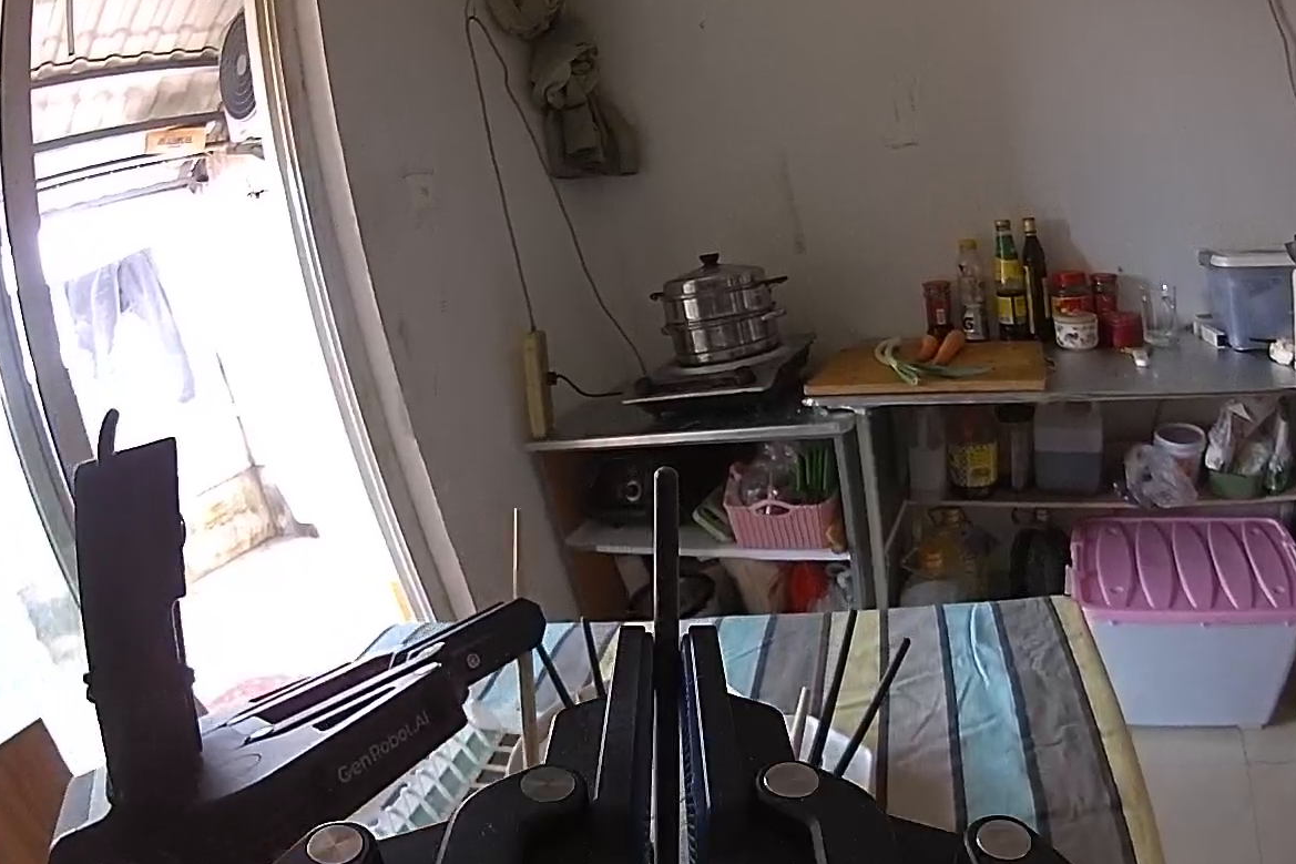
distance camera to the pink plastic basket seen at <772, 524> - 132.9 cm
